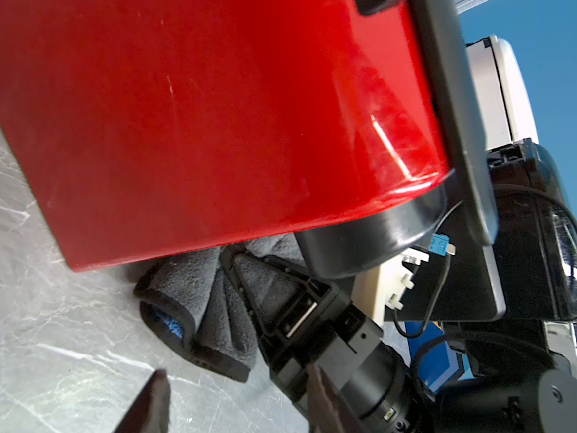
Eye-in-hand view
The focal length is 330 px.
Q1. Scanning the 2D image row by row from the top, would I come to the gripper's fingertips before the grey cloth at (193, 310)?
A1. No.

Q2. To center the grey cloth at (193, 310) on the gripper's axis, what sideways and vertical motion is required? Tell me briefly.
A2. The gripper should go 3.1 centimetres left and 6.9 centimetres down.

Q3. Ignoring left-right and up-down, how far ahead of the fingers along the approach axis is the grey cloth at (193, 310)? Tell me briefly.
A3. 9.7 centimetres in the pointing direction.

